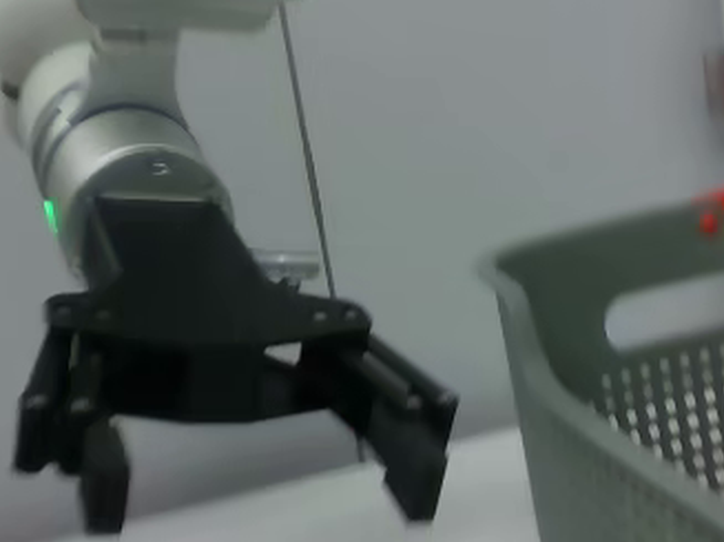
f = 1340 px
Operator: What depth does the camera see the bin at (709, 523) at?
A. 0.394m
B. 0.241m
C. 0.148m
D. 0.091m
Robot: A
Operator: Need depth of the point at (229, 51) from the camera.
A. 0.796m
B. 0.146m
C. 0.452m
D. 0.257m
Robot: A
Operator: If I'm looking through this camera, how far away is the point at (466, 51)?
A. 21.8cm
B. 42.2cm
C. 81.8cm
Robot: C
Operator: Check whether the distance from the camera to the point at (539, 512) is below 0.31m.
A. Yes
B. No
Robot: B
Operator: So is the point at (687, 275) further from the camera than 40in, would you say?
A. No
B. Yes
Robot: A
